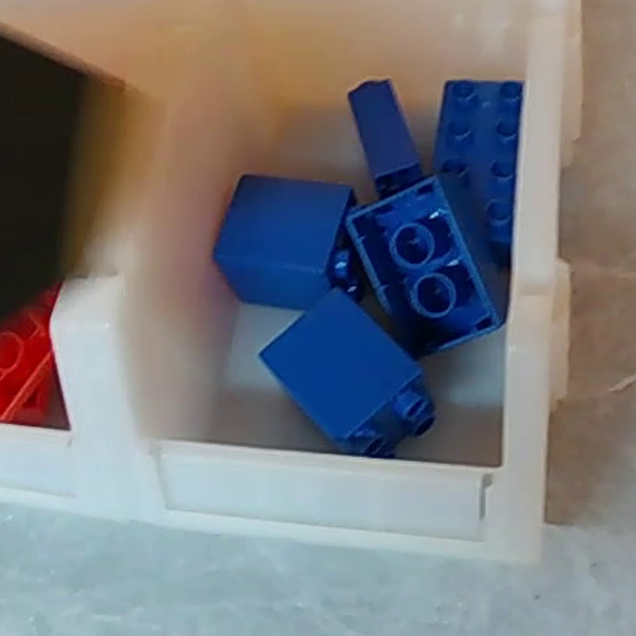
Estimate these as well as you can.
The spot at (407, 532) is 3 centimetres above the table.
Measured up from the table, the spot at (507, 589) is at 0 centimetres.
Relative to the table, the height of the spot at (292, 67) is 3 centimetres.
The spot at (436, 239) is 4 centimetres above the table.
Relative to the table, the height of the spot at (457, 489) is 4 centimetres.
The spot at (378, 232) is 3 centimetres above the table.
